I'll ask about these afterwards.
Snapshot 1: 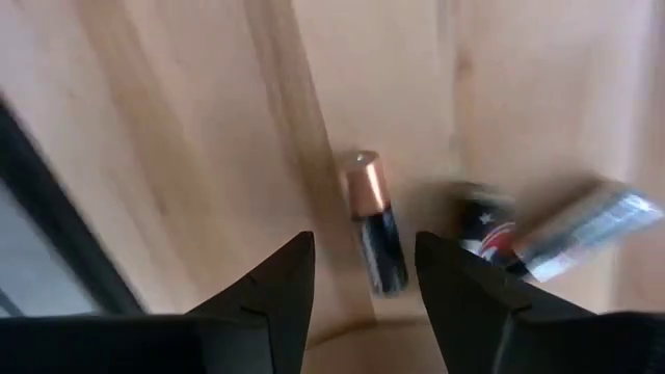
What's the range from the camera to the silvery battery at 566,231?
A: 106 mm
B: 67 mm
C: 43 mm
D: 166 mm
A
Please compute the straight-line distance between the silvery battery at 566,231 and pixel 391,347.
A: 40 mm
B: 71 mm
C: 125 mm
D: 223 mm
B
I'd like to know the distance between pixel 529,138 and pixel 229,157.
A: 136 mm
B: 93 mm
B
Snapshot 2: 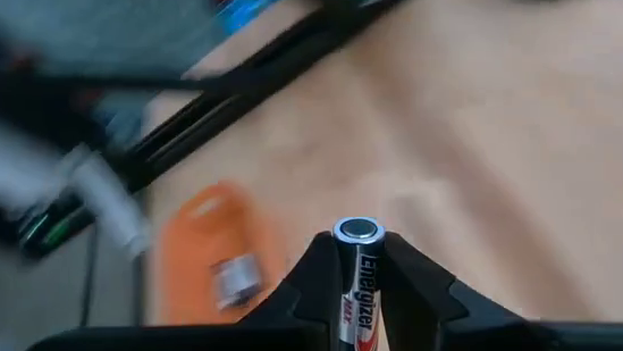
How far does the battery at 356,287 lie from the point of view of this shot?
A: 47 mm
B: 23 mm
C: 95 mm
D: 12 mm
C
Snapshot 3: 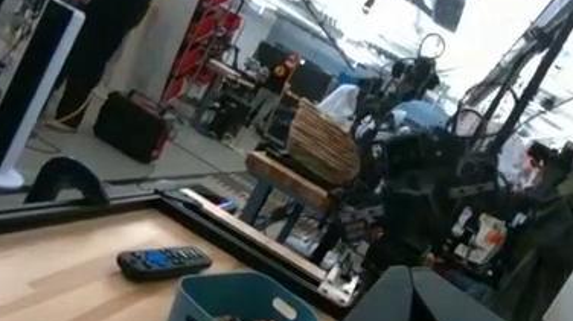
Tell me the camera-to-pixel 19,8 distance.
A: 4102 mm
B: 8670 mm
A
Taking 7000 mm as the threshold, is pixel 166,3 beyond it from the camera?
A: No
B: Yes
A
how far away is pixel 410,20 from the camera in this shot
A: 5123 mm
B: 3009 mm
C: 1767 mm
A
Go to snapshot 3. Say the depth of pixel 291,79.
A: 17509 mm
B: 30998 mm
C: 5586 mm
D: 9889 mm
C
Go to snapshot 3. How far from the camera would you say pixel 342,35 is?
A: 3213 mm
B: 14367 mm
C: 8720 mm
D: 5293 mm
D
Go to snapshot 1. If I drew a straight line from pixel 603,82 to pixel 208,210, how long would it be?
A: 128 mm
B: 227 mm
A
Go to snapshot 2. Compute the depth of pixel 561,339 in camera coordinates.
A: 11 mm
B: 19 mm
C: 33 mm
C
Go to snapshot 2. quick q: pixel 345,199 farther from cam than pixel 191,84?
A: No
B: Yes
A
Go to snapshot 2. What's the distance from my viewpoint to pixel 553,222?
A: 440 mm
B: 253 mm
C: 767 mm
B
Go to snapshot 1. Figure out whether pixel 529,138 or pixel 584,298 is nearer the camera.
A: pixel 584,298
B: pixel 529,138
B
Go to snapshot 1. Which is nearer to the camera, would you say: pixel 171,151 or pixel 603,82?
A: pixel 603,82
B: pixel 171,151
A
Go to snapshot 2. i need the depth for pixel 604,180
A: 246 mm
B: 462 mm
A
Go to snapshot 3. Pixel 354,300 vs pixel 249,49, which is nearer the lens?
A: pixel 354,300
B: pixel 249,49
A
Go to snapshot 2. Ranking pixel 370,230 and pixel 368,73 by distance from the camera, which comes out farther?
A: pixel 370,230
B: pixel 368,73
B
